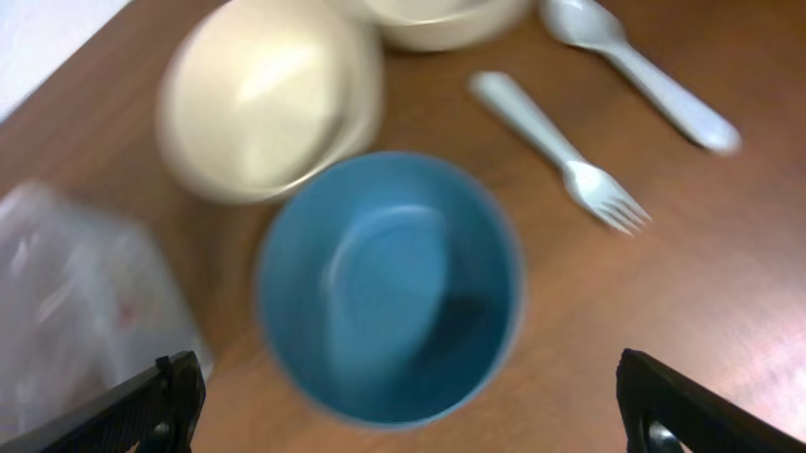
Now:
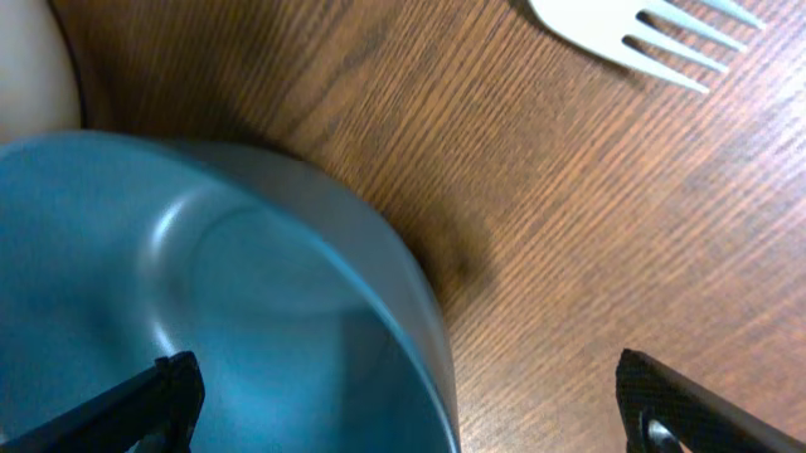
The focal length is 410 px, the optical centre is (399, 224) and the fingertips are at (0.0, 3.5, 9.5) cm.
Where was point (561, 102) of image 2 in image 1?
[575, 229]
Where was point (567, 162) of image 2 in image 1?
[574, 253]
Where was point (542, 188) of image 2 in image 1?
[562, 261]
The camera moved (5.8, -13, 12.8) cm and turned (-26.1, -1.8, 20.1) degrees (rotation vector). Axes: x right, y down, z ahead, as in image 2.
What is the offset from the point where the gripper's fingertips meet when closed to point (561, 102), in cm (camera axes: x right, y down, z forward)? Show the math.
In image 1: (575, 229)
Lens distortion: small
With the camera's turn undone = (575, 229) rotated by (26.1, 1.8, -20.1) degrees = (571, -46)
Shift in y = -46 - 102 = -148 px
Pixels from centre = -46 - 224 = -270 px
Depth = (focal length · move down - pixels from centre · move ahead) / shift = (410 · (-13) - (-270) · 12.8) / (-148) = (-5330 - (-3456)) / (-148) = -1874 / (-148) = 12.7 cm
Right of the camera = (x - centre x) · depth / focal length = (561 - 399) · 12.7 / 410 = 5.0 cm
Down from the camera = (y - centre y) · depth / focal length = (102 - 224) · 12.7 / 410 = -3.8 cm
Offset = (right, down, depth) - fingertips = (5.0, -3.8, 12.7) - (0.0, 3.5, 9.5) = (5.0, -7.3, 3.2) cm
Between the fingers? no
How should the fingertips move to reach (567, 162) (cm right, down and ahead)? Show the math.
In image 1: (574, 253)
Lens distortion: small
With the camera's turn undone = (574, 253) rotated by (26.1, 1.8, -20.1) degrees = (574, -15)
Shift in y = -15 - 162 = -177 px
Pixels from centre = -15 - 224 = -239 px
Depth = (focal length · move down - pixels from centre · move ahead) / shift = (410 · (-13) - (-239) · 12.8) / (-177) = (-5330 - (-3059.2)) / (-177) = -2270.8 / (-177) = 12.8 cm
Right of the camera = (x - centre x) · depth / focal length = (567 - 399) · 12.8 / 410 = 5.2 cm
Down from the camera = (y - centre y) · depth / focal length = (162 - 224) · 12.8 / 410 = -1.9 cm
Offset = (right, down, depth) - fingertips = (5.2, -1.9, 12.8) - (0.0, 3.5, 9.5) = (5.2, -5.4, 3.3) cm
Between the fingers? no
